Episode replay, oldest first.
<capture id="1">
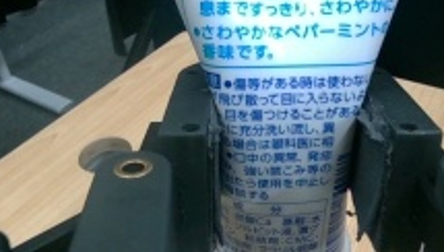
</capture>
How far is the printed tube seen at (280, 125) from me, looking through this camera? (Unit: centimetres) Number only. 9.0
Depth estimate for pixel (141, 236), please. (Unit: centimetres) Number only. 6.1
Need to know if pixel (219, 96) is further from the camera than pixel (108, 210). Yes.
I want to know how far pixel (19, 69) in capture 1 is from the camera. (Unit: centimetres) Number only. 197.2
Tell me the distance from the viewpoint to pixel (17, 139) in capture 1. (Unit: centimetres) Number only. 158.0
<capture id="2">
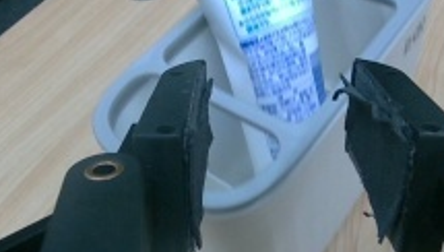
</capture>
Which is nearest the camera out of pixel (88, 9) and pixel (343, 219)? pixel (343, 219)
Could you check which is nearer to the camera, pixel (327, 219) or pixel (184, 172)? pixel (184, 172)
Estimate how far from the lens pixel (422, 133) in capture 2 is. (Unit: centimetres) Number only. 7.4
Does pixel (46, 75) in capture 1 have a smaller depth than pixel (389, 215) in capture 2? No.
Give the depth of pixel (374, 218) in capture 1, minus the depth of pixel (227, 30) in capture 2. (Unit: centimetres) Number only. -8.3
